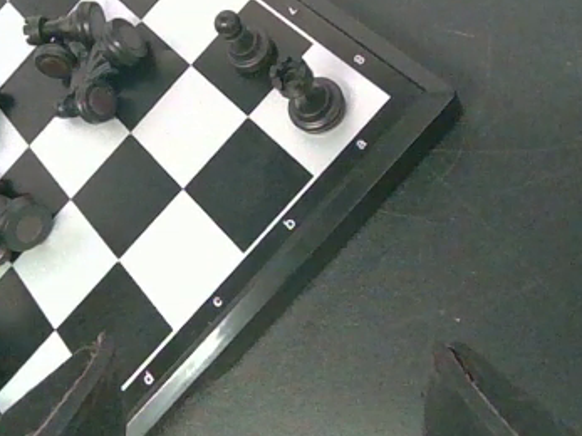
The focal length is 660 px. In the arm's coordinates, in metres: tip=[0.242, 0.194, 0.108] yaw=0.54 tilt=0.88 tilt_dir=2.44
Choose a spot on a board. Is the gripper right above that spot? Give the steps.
Board: at (198, 205)
Spot straight below the gripper: (402, 393)
Error right in the picture: about -0.058 m
Error up in the picture: about 0.056 m
Picture right, in the arm's axes = (cos(yaw), sin(yaw)) = (cos(0.54), sin(0.54)) = (0.858, 0.514)
Picture up, in the arm's axes = (-sin(yaw), cos(yaw)) = (-0.514, 0.858)
Move = error right * picture right + error up * picture up = -0.058 * (0.858, 0.514) + 0.056 * (-0.514, 0.858) = (-0.079, 0.018) m
Target = tip + move = (0.242, 0.194) + (-0.079, 0.018) = (0.163, 0.212) m
Length of the move = sqrt((-0.079)^2 + 0.018^2) = 0.081 m
Lined up (within 0.02 m)? 0.081 >= 0.02, so no
